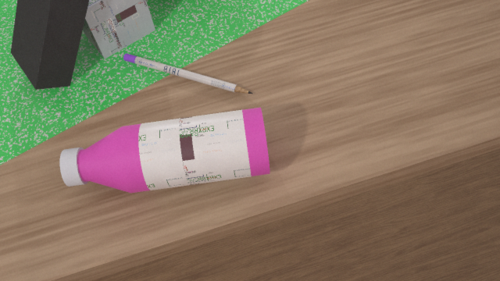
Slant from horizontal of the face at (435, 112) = 0 deg
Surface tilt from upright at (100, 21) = 0 deg
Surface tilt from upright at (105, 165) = 48 deg
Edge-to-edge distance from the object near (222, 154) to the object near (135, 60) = 42 mm
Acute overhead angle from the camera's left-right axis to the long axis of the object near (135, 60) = 22 deg
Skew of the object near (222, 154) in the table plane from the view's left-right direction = 7 deg
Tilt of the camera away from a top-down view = 32 deg
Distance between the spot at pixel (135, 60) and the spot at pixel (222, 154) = 165 mm
